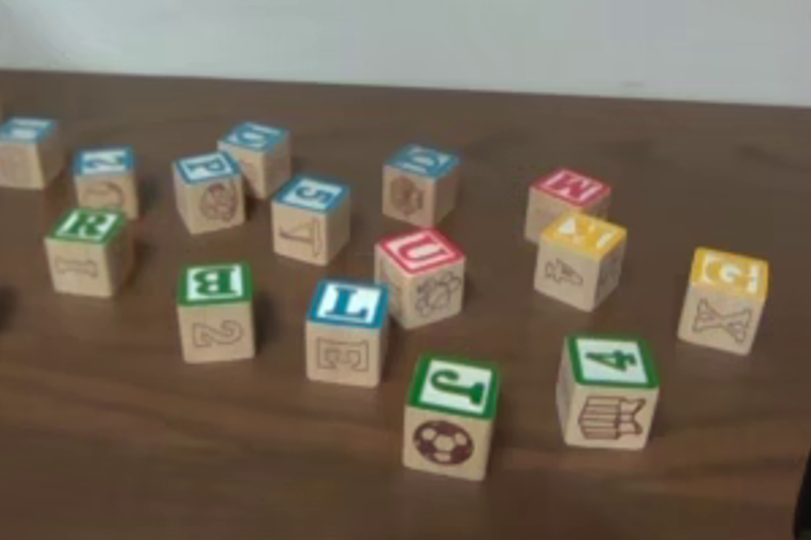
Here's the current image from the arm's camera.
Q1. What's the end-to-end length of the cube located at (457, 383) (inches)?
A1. roughly 1.6 in

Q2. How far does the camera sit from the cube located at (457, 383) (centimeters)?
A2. roughly 31.6 cm

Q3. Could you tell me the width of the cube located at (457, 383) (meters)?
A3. roughly 0.029 m

